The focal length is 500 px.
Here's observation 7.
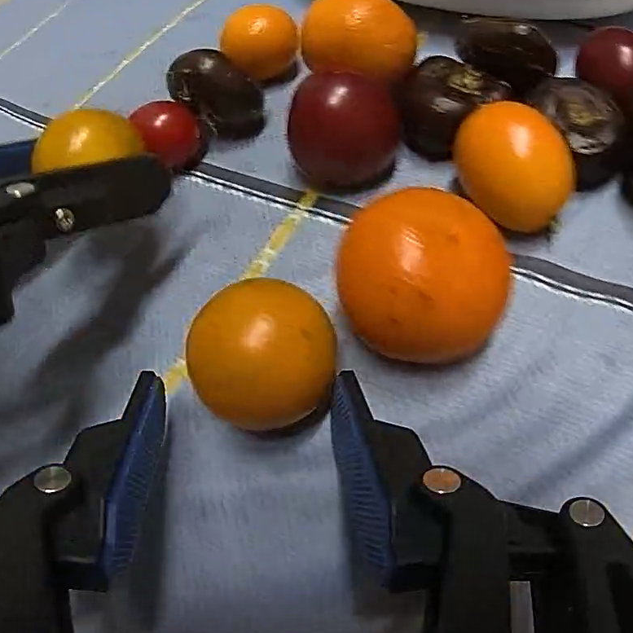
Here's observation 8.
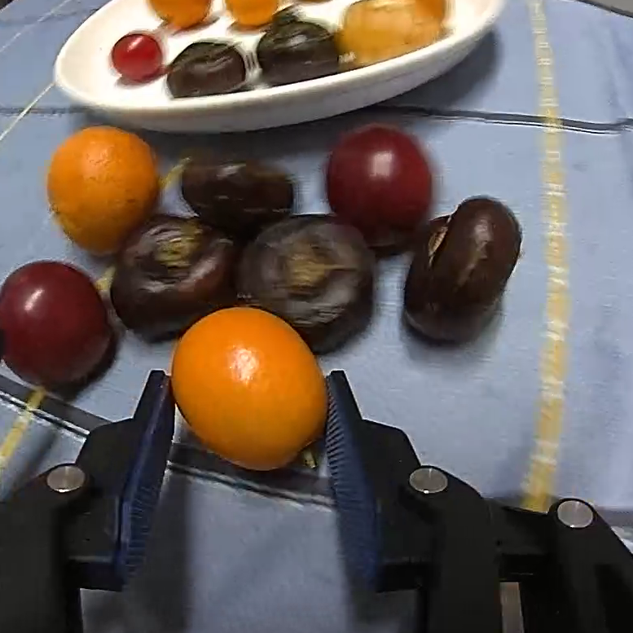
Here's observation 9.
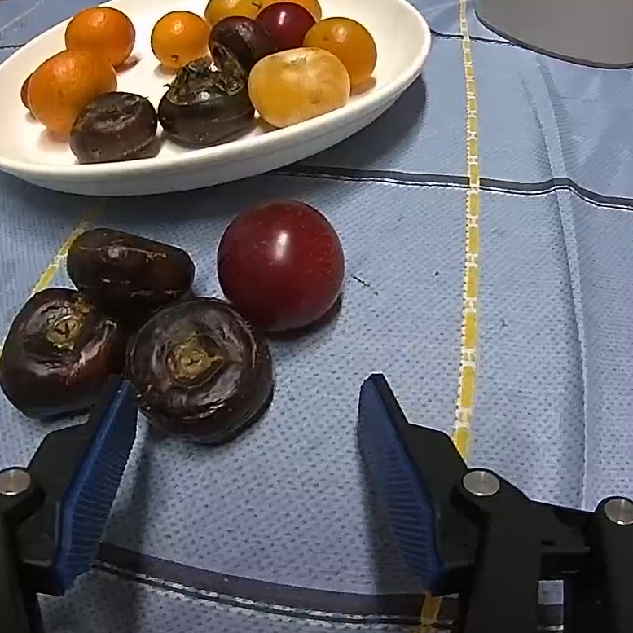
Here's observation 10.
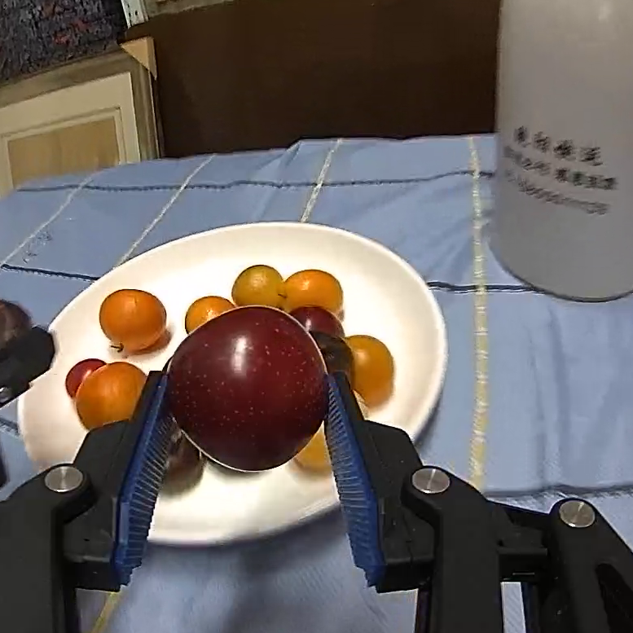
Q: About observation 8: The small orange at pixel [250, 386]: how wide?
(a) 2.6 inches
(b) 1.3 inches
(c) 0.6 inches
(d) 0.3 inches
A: b
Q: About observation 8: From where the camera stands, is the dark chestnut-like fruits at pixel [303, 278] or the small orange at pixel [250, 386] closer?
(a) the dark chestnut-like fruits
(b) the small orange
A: b
